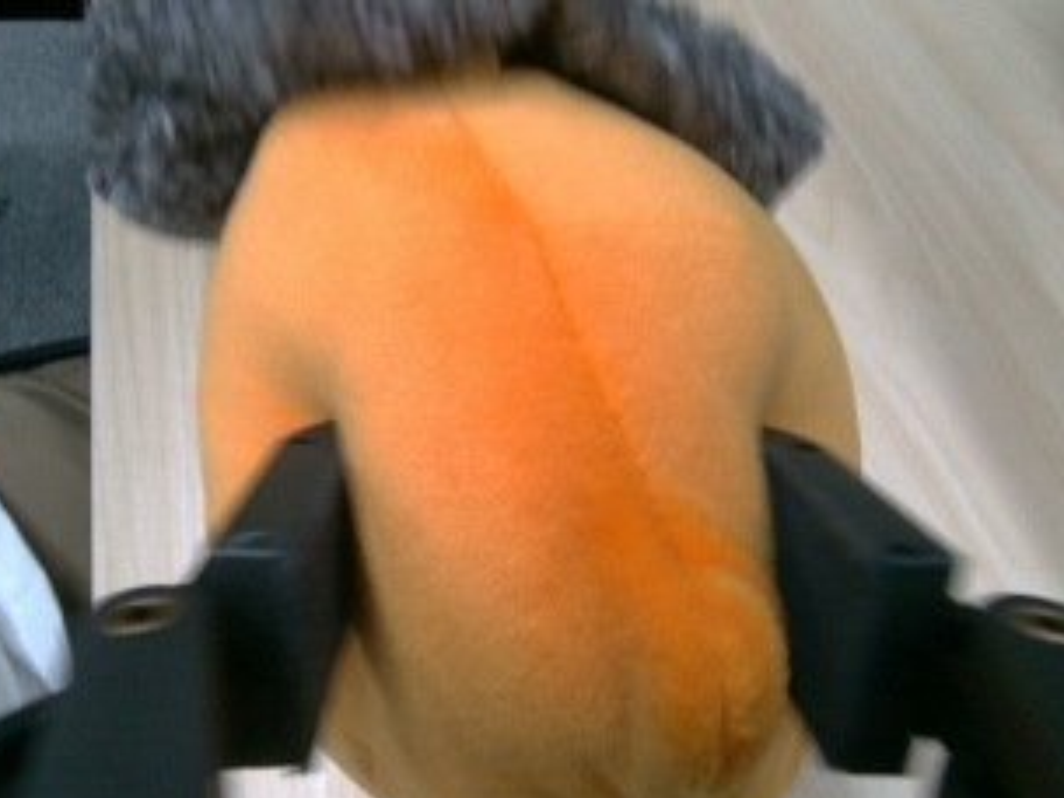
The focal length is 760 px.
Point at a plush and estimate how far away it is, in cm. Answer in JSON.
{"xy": [481, 176], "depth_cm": 8.9}
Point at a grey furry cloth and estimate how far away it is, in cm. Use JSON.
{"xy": [197, 61], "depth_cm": 10.6}
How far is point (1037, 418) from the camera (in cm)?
21.4
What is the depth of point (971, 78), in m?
0.286
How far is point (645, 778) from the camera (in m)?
0.072
